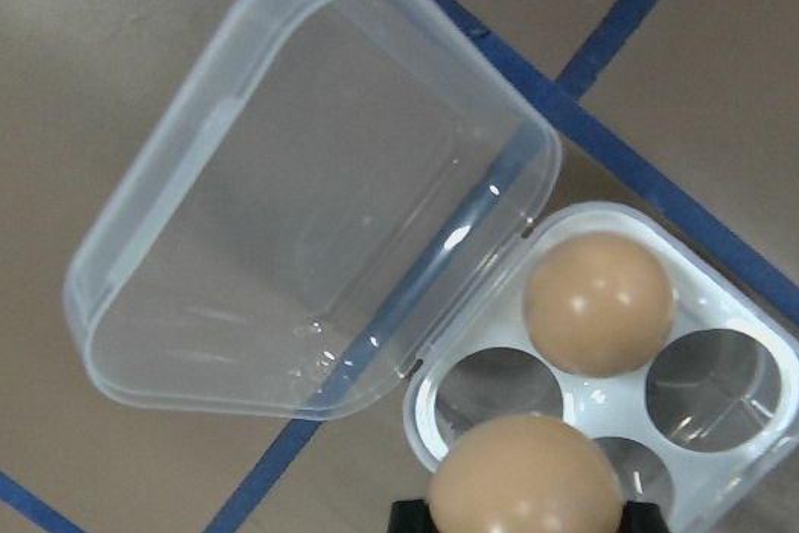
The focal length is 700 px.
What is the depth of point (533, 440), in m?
0.151
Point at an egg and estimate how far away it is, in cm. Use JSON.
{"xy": [597, 303], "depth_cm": 19.0}
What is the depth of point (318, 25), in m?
0.232
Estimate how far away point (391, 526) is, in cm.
13.9
